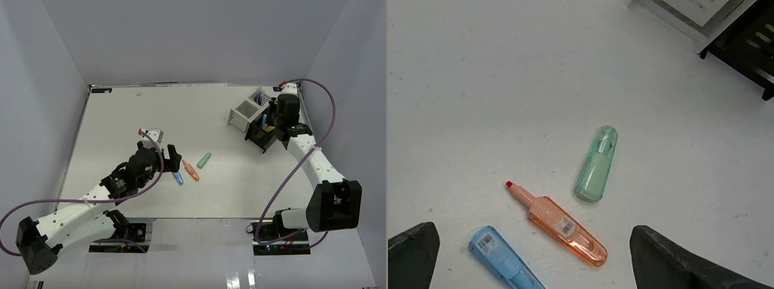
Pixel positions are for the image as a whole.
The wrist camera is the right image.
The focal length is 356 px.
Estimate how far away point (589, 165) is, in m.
0.35
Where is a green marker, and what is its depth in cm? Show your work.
Pixel: (596, 164)
Endpoints: (585, 160), (610, 167)
Apparent size = sqrt((610 - 585)^2 + (167 - 160)^2) = 26 px
Actual size: about 2.6 cm
Distance from the camera = focal length * actual size / apparent size = 356 * 2.6 / 26 = 35.6 cm
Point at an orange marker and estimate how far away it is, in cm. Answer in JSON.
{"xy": [568, 230], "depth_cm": 32.4}
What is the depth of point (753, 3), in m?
0.37
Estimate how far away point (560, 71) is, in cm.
38.5
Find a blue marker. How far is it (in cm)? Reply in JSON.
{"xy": [507, 265], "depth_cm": 30.1}
